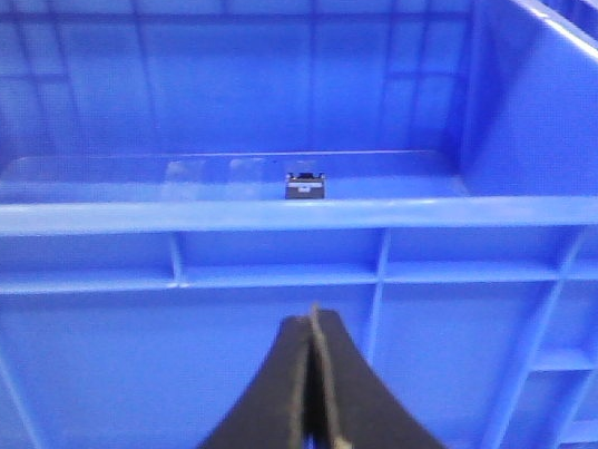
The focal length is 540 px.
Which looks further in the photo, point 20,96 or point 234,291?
point 20,96

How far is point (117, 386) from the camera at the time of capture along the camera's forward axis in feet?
0.692

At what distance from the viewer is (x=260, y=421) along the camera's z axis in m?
0.076

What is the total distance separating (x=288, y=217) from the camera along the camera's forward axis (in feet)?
0.531

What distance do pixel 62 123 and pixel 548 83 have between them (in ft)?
1.202

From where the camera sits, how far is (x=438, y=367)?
0.212 metres

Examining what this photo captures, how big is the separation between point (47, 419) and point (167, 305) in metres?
0.078

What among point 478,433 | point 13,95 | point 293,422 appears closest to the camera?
point 293,422

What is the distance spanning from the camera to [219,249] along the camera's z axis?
172 mm

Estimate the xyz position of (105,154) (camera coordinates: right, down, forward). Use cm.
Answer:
(-16.6, -6.0, 47.0)

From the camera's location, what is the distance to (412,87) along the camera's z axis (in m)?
0.441

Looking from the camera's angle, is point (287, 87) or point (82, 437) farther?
point (287, 87)

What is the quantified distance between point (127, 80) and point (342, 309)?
1.050ft

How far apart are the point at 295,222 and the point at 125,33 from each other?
1.038 feet

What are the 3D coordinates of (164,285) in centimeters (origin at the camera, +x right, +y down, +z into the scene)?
(-4.2, 1.9, 17.4)

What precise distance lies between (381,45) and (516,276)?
0.287 meters

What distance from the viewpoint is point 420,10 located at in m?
0.406

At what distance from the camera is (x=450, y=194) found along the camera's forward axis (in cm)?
42.8

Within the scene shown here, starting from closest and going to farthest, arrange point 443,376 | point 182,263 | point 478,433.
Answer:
1. point 182,263
2. point 443,376
3. point 478,433

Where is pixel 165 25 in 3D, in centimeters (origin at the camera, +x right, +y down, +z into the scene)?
(-10.0, -15.0, 40.9)

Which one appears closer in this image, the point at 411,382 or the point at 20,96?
the point at 411,382

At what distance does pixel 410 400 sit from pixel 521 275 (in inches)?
2.98

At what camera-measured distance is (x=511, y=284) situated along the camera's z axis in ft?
0.611
